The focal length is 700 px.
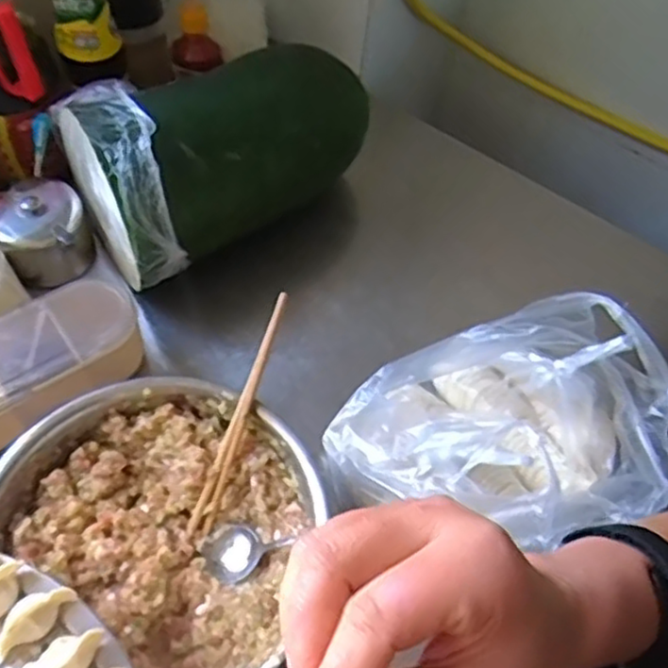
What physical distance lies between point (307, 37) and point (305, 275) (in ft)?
1.367

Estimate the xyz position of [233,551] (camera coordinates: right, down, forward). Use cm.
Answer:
(-8.0, 17.3, 56.0)

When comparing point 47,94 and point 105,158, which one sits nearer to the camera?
point 105,158

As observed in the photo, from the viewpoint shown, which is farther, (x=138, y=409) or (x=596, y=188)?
(x=596, y=188)

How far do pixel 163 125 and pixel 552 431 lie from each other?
1.493 ft

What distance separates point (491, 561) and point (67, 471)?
465 millimetres

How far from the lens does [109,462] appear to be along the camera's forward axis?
23.04 inches

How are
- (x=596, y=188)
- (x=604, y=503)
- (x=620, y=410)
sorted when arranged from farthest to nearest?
1. (x=596, y=188)
2. (x=620, y=410)
3. (x=604, y=503)

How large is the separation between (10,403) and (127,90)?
0.315 meters

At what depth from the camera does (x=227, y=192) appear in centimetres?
67.9

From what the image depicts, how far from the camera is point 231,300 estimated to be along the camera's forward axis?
30.29 inches

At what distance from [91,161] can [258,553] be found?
0.377m

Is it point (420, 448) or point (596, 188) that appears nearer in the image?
point (420, 448)

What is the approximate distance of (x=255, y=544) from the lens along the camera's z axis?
567mm

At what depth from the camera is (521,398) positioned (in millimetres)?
657

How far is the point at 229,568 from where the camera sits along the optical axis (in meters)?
0.554

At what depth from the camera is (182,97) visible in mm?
675

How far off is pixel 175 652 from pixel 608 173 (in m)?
0.988

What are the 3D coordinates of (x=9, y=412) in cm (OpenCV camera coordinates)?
(-27.4, 6.6, 59.6)

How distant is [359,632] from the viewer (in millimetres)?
194

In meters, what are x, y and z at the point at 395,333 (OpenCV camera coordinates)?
(0.066, -0.001, 0.743)

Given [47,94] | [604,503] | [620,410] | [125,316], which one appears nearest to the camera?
[604,503]

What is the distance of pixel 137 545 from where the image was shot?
0.553 m
